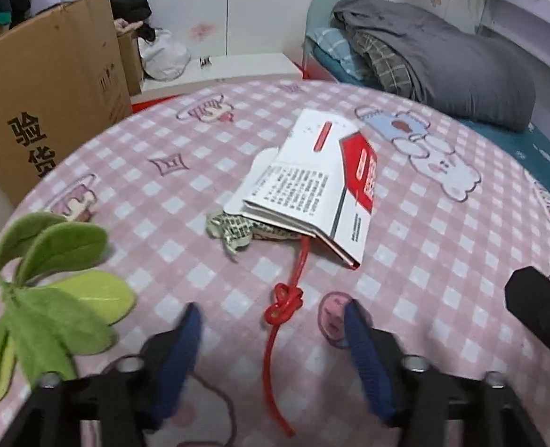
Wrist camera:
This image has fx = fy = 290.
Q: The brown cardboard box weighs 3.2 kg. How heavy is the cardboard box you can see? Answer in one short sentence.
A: The cardboard box weighs 3.2 kg.
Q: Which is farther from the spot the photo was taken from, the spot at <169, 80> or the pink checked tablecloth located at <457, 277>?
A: The spot at <169, 80>
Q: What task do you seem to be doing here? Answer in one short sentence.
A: I seem to be reaching to pick up the knotted red string or the printed piece beside it, though the exact goal isn't clear.
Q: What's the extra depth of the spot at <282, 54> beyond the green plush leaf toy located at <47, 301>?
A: About 110.8 centimetres
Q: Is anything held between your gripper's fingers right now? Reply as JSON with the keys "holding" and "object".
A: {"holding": false, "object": null}
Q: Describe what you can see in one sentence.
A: A dark gripper is open above a pink checked cloth with cartoon prints, where a knotted red string lies by a folded white and red printed piece, with green leaf shapes and a brown cardboard box to the left.
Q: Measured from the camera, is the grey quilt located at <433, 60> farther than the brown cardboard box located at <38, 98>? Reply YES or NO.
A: YES
